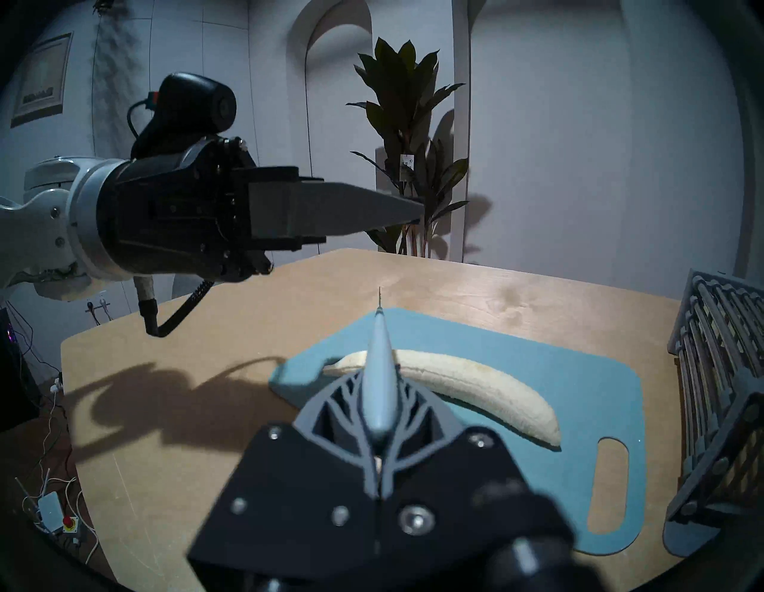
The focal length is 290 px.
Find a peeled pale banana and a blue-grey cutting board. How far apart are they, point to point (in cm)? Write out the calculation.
Peeled pale banana: at (475, 385), depth ≈ 19.5 cm
Blue-grey cutting board: at (537, 351), depth ≈ 26.5 cm
Offset in the image plane ≈ 8.5 cm
Depth offset = 26.5 - 19.5 = 7.0 cm
Distance = sqrt(offset in the image plane^2 + depth offset^2) = sqrt(8.5^2 + 7.0^2) = 11.0 cm
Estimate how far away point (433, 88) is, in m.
1.33
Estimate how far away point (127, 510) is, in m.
0.13
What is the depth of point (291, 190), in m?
0.13
